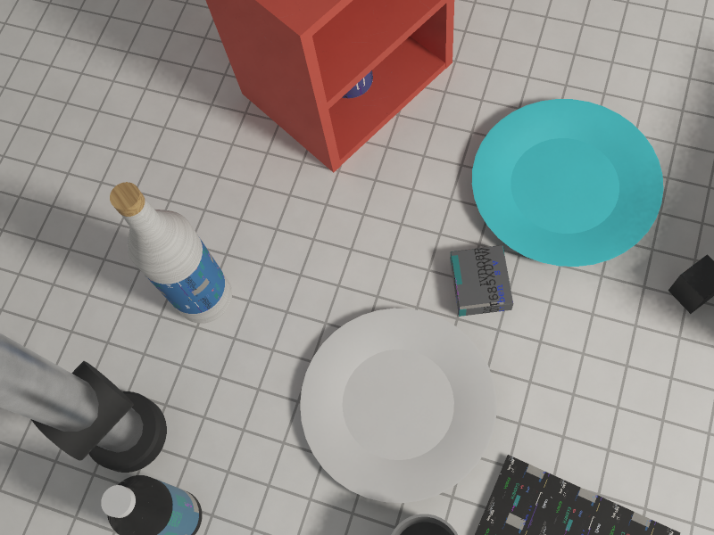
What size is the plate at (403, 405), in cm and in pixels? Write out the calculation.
Real span ≈ 23.7 cm
Edge pixels: (300, 405), (495, 405)
Apparent span = 495 - 300 = 195 px
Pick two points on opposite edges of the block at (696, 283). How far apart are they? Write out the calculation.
Real span ≈ 4.1 cm
Edge pixels: (687, 270), (708, 298)
Apparent span = √((708 - 687)² + (298 - 270)²) = 35 px
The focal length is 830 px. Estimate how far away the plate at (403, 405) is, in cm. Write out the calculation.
Distance from the camera = focal length × real span / apparent span = 830 × 23.7 / 195 = 100.9 cm
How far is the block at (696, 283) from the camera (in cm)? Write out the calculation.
Distance from the camera = focal length × real span / apparent span = 830 × 4.1 / 35 = 97.2 cm
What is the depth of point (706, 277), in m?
0.98
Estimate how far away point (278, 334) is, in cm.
106.6
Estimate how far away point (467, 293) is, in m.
1.03
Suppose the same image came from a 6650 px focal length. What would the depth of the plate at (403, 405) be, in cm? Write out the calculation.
Distance from the camera = focal length × real span / apparent span = 6650 × 23.7 / 195 = 808.2 cm
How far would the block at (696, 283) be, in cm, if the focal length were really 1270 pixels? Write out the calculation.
Distance from the camera = focal length × real span / apparent span = 1270 × 4.1 / 35 = 148.8 cm
